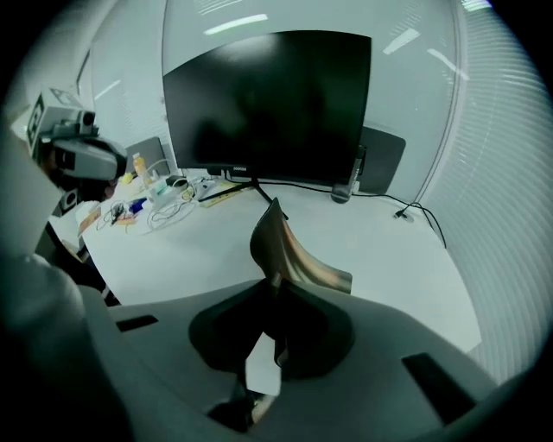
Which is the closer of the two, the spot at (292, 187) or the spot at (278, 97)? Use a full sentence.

Between the spot at (292, 187) and the spot at (278, 97), the one closer to the camera is the spot at (278, 97).

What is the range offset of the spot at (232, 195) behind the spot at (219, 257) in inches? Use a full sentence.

The distance from the camera to the spot at (232, 195) exceeds that to the spot at (219, 257) by 7.1 in.

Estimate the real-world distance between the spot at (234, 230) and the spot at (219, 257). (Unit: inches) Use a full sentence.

Taking depth into account, the spot at (234, 230) and the spot at (219, 257) are 3.4 in apart.

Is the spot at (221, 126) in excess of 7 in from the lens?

Yes.

